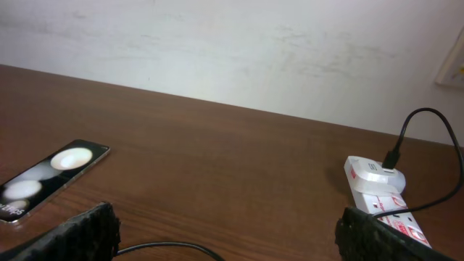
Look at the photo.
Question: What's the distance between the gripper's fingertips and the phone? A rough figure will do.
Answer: 13 in

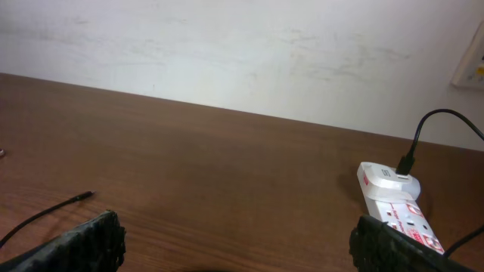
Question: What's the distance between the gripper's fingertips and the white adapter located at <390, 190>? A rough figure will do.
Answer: 12 in

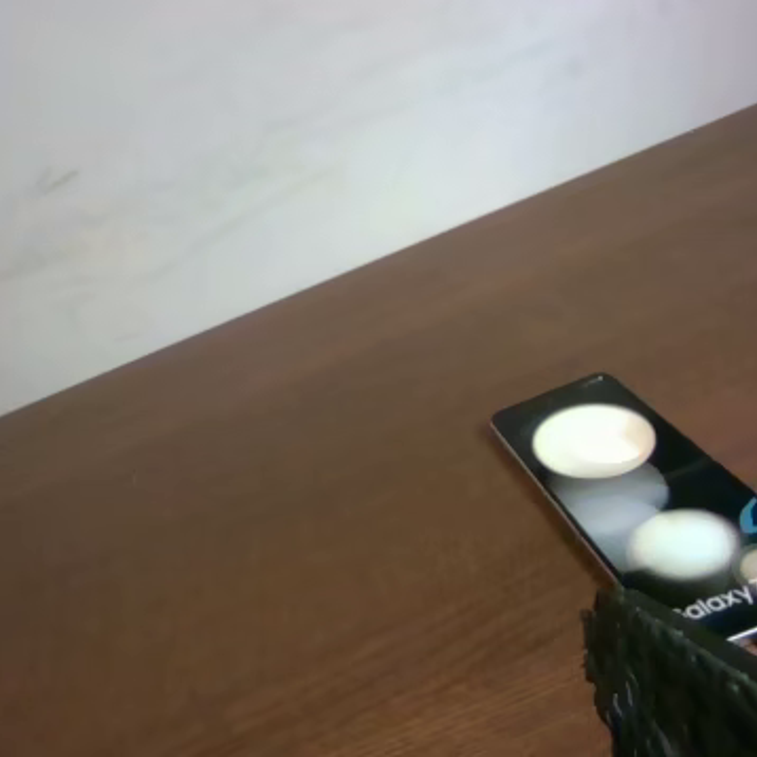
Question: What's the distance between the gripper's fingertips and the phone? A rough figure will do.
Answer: 10 in

